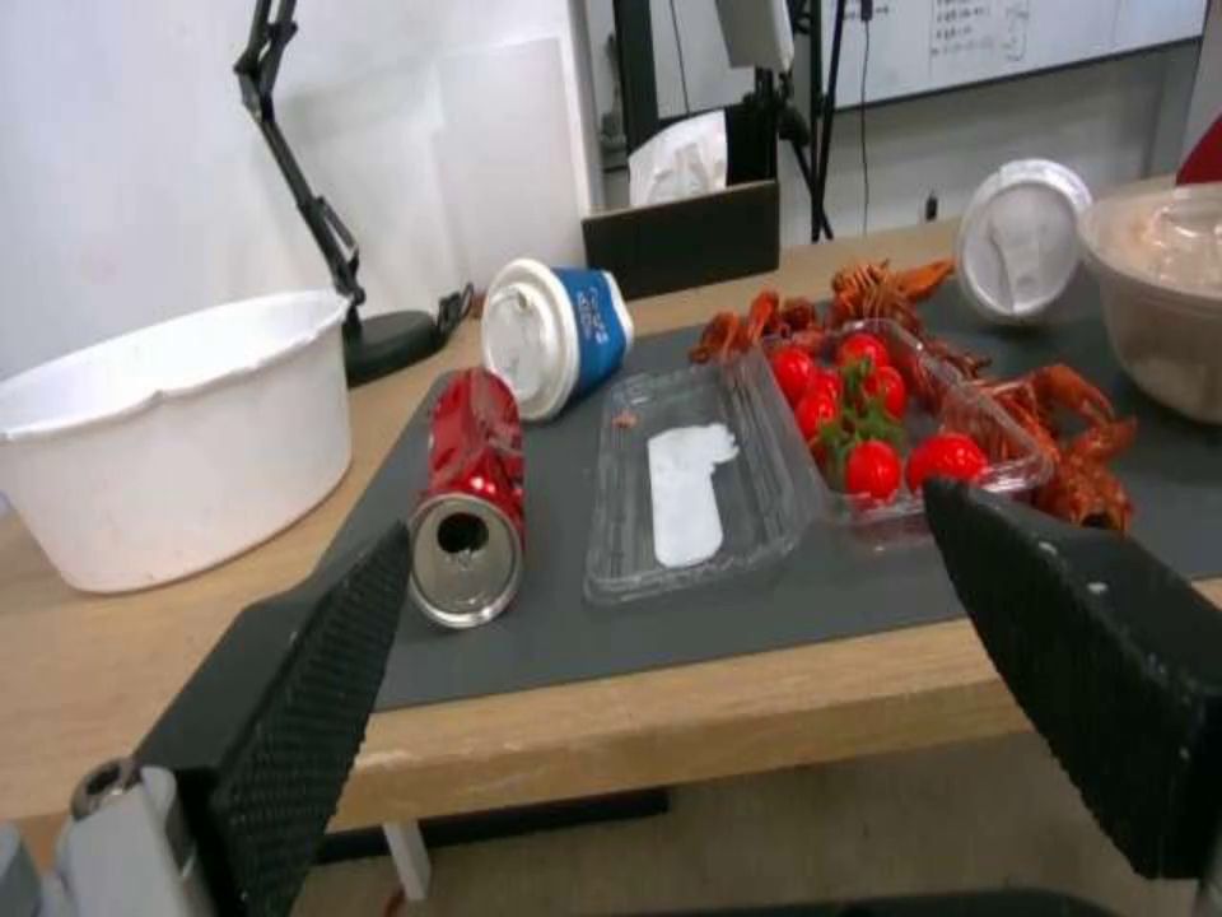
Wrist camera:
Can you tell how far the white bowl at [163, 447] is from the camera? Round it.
It's roughly 0.35 m from the lens.
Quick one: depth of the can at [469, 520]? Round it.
It's about 0.29 m away.
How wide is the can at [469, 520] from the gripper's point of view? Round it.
It measures about 0.05 m.
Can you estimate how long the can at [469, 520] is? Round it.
around 0.13 m
